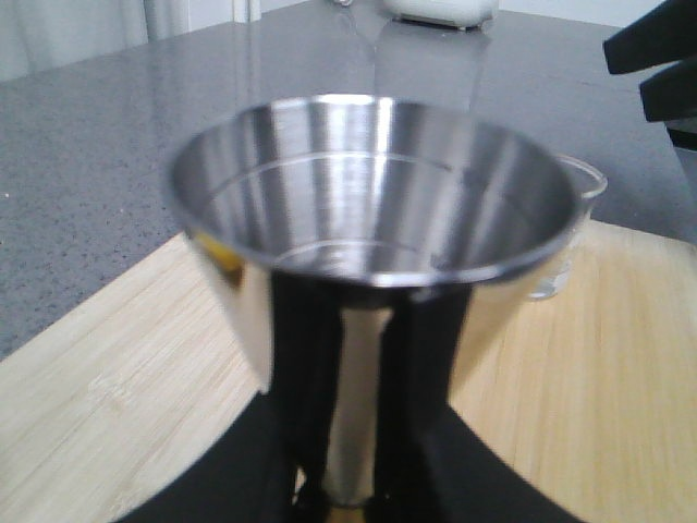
How far off is pixel [550, 277] from pixel [302, 491], in cm? Reply in plain English.

The distance separating pixel [302, 491] and pixel [550, 277] is roughly 21.3 centimeters.

Depth reading at pixel [599, 425], in cm? Reply in plain English.

The z-distance from the camera to pixel [599, 425] is 20.6 centimeters.

Estimate the distance from the camera to pixel [302, 491]. Report lengths in cm. Reply in plain English.

Measured from the camera, pixel [302, 491] is 8.5 centimeters away.

Work out whether pixel [653, 140] or pixel [20, 425] is the more distant one. Reply in plain English.

Of pixel [653, 140] and pixel [20, 425], the one farther from the camera is pixel [653, 140].

At what distance from the camera does pixel [550, 277] appear, in cm? Reply in plain English.

The camera is separated from pixel [550, 277] by 26.8 centimeters.

Estimate the camera's range to pixel [342, 186]. Report lengths in cm. Reply in plain English.

Pixel [342, 186] sits 11.0 centimeters from the camera.

Please compute the straight-line distance between pixel [599, 425] and pixel [653, 140]. Report lengths in cm. Reply in plain English.

Straight-line distance, pixel [599, 425] to pixel [653, 140]: 44.7 centimeters.

